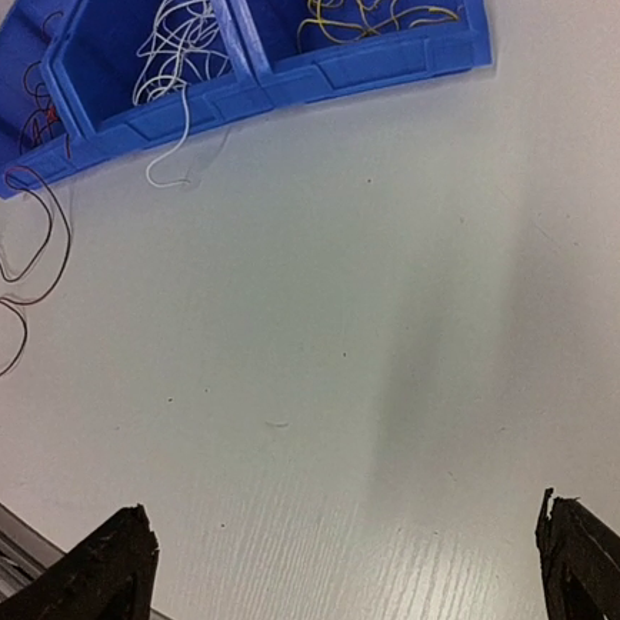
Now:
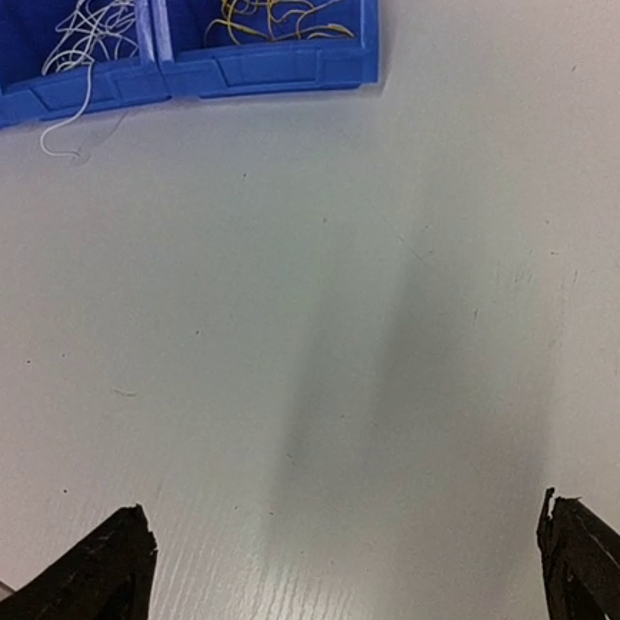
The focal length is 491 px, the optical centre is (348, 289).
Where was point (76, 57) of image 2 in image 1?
[166, 82]
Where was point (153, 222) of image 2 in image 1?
[280, 242]
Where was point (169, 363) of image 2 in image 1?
[318, 390]
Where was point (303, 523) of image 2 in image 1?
[468, 541]
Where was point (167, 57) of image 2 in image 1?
[264, 69]
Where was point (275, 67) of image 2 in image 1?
[381, 63]
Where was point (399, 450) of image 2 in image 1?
[562, 459]
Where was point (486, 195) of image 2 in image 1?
out of view
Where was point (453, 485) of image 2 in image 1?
[616, 489]
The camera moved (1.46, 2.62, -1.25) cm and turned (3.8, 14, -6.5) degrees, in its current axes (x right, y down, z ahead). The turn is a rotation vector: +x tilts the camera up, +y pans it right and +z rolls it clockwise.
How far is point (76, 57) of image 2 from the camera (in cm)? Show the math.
Match in image 1: (166, 82)
Lens distortion: too large to triangulate
Depth ≈ 35.9 cm
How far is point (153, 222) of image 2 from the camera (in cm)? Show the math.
Match in image 1: (280, 242)
Lens distortion: too large to triangulate
Depth ≈ 31.2 cm
